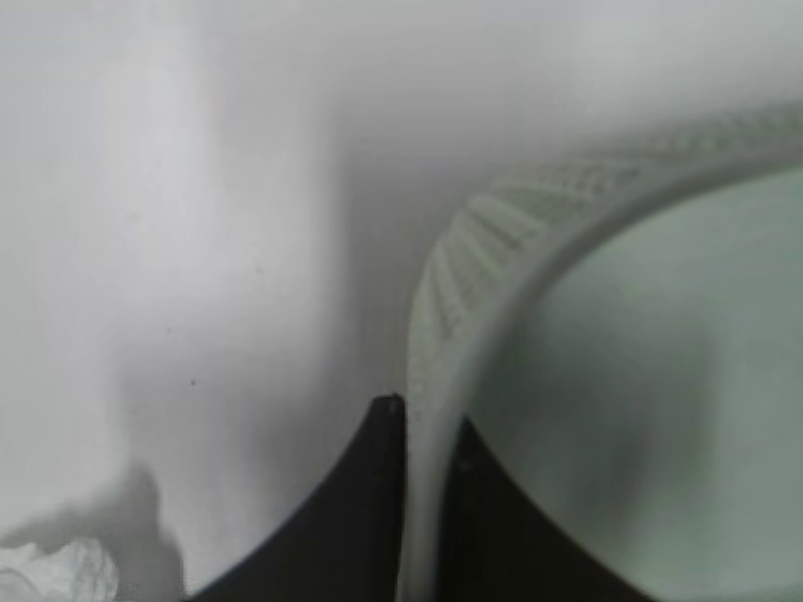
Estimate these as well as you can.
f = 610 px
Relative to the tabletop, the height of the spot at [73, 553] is 24 millimetres.
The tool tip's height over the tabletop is 39 millimetres.
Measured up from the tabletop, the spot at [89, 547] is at 23 millimetres.
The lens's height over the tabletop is 146 millimetres.
